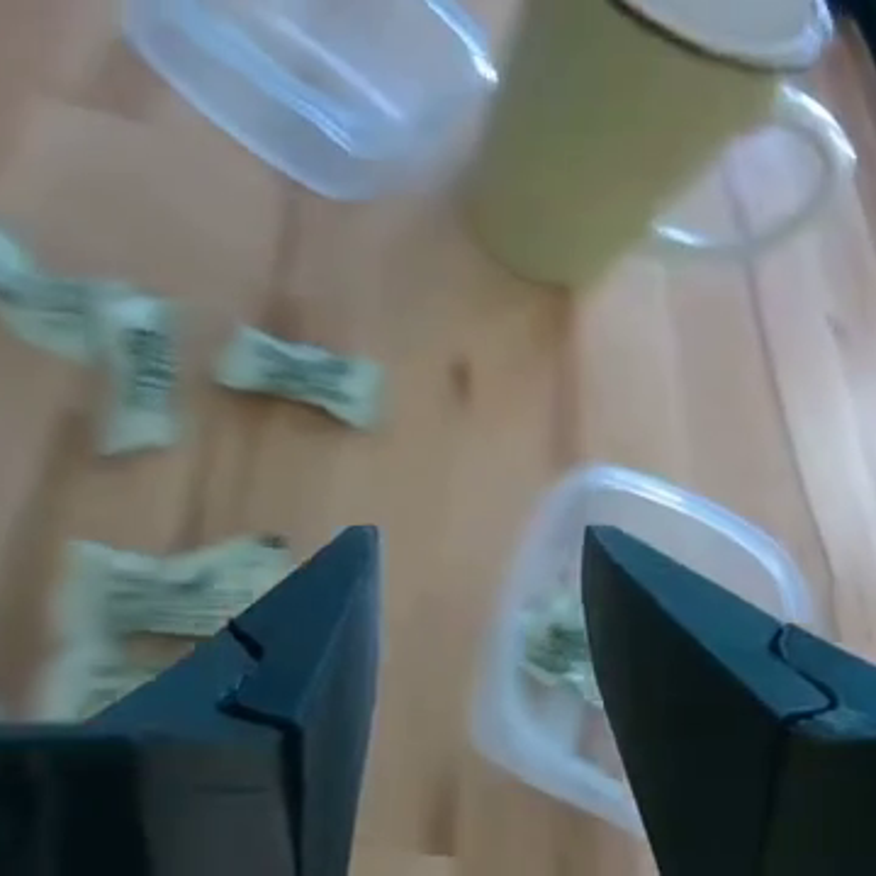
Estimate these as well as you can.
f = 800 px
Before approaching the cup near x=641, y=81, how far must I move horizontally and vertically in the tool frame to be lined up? It's 5.5 cm right and 7.1 cm up.
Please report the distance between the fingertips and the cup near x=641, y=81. Distance is 18.7 cm.
